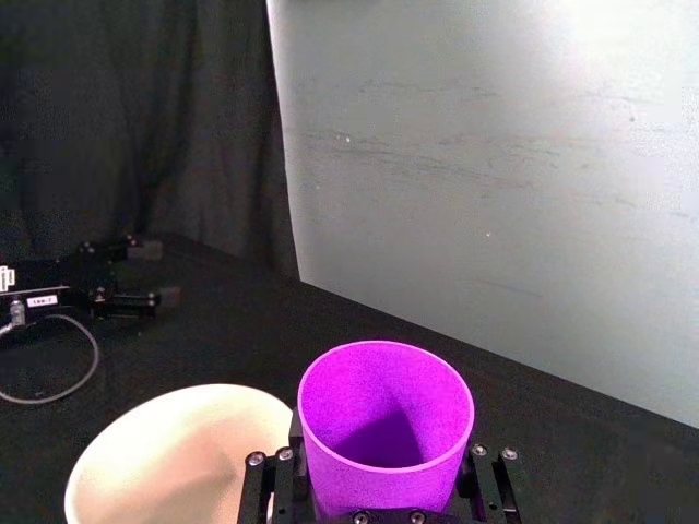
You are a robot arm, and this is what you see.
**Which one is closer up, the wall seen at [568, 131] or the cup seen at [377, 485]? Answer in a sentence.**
It's the cup.

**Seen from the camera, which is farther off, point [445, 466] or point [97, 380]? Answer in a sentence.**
Point [97, 380] is the farther one.

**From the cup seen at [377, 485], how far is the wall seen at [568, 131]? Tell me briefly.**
Roughly 26.4 inches in a straight line.

